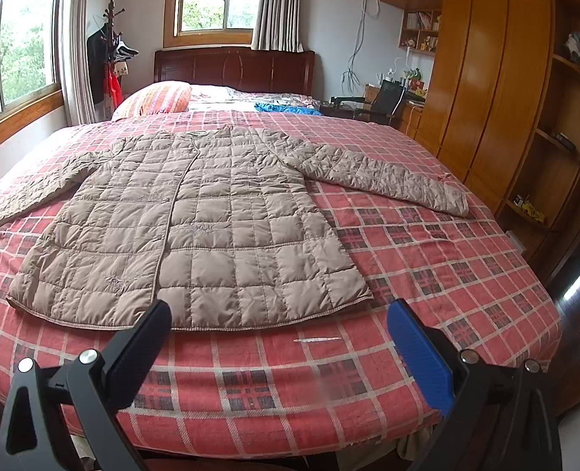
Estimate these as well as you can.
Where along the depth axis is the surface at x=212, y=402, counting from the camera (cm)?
About 21 cm.

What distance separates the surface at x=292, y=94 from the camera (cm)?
255 cm.

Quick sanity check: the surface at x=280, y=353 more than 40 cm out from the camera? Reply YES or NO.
NO.

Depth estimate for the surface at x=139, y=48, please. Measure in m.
Close to 2.01 m.

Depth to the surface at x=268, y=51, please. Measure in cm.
Roughly 232 cm from the viewpoint.

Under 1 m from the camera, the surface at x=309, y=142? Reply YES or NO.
YES.

